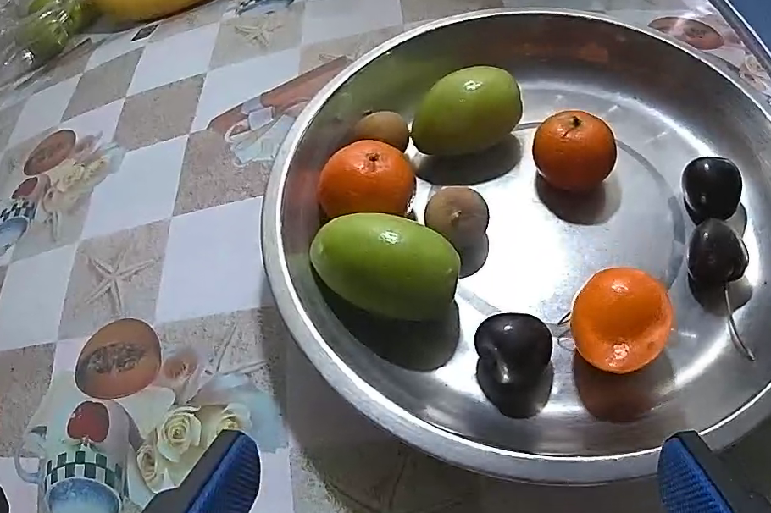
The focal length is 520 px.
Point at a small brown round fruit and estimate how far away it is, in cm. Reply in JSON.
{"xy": [455, 212], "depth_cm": 19.9}
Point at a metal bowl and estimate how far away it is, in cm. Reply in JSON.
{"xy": [671, 109], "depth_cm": 24.4}
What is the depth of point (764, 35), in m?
0.290
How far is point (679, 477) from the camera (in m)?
0.097
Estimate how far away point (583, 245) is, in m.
0.216
